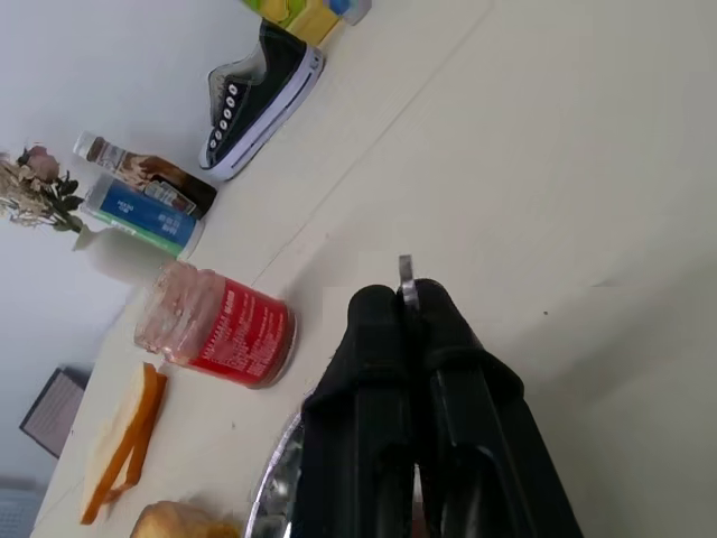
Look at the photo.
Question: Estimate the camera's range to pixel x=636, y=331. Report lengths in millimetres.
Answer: About 116 millimetres

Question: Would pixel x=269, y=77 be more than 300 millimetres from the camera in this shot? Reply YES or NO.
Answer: YES

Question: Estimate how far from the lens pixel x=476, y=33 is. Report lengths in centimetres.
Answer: About 25.2 centimetres

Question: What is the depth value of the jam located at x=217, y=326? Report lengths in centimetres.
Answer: About 24.1 centimetres

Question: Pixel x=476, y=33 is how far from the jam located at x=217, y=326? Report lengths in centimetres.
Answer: About 22.1 centimetres

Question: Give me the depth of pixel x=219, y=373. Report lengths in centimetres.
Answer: About 25.5 centimetres

